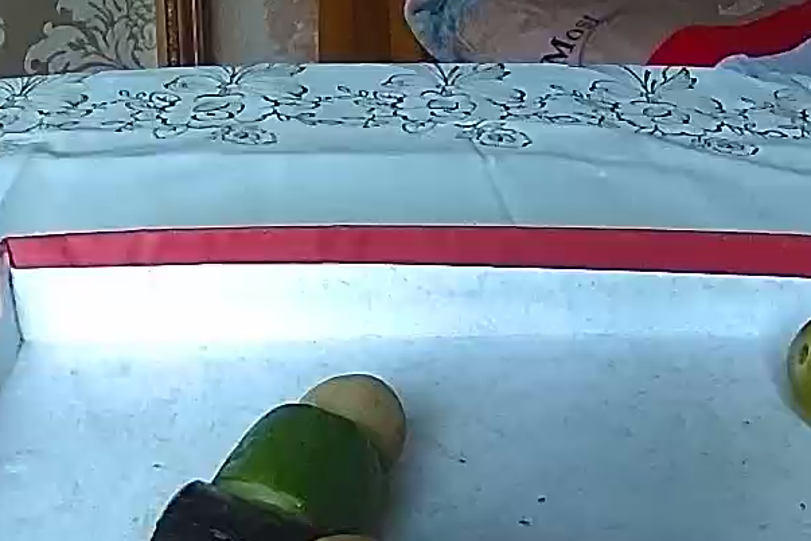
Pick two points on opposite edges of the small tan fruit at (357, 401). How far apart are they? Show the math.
True size ≈ 2.3 cm
Endpoints: (325, 380), (405, 434)
Size in pixels = √((405 - 325)² + (434 - 380)²) = 97 px
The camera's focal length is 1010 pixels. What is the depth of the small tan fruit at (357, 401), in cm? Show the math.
Depth = focal length · true size / size in pixels = 1010 · 2.3 / 97 = 23.9 cm
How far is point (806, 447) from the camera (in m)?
0.256
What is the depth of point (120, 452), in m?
0.255
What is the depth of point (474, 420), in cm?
26.9
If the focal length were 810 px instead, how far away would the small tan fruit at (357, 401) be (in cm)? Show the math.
Depth = focal length · true size / size in pixels = 810 · 2.3 / 97 = 19.2 cm
